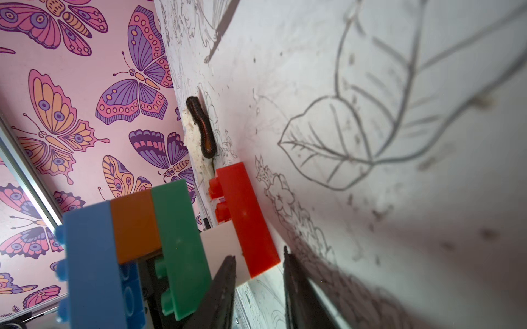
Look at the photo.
To center on the white brick at pixel <219, 248>, the arm must translate left.
The TCP must translate sideways to align with the red brick at pixel <245, 216>, by 1 cm left.
On the wrist cam picture, the red brick at pixel <245, 216> is away from where the fingers aim, vertically, by 1 cm up.
The forward offset of the white brick at pixel <219, 248> from the gripper's fingertips along the gripper's pointing direction is 1 cm.
Looking through the camera, the red brick at pixel <245, 216> is about 11 cm away.
